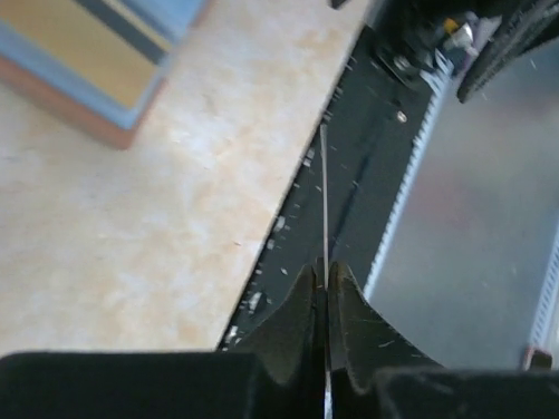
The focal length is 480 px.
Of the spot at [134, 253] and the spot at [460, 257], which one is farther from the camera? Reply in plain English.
Measured from the camera, the farther of the spot at [460, 257] and the spot at [134, 253] is the spot at [460, 257].
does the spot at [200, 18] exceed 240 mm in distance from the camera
Yes
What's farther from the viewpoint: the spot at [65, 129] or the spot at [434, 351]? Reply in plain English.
Of the spot at [65, 129] and the spot at [434, 351], the more remote from the camera is the spot at [434, 351].
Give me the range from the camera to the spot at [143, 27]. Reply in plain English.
The estimated depth of the spot at [143, 27] from the camera is 316 mm.
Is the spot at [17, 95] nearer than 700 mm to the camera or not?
Yes
